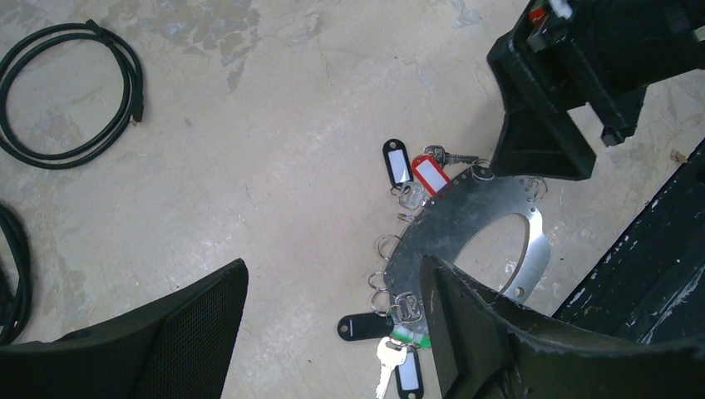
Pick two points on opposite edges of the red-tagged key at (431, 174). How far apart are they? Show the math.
Real span ≈ 3.7 cm
Edge pixels: (416, 157), (442, 187)
Apparent span = √((442 - 416)² + (187 - 157)²) = 40 px
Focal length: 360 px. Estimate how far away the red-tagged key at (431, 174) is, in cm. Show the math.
Distance = focal length × real span / apparent span = 360 × 3.7 / 40 = 33.3 cm
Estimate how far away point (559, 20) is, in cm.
17.9
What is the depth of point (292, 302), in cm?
31.7
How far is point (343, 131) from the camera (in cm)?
34.5
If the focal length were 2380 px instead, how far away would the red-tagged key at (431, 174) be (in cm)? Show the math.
Distance = focal length × real span / apparent span = 2380 × 3.7 / 40 = 220.2 cm
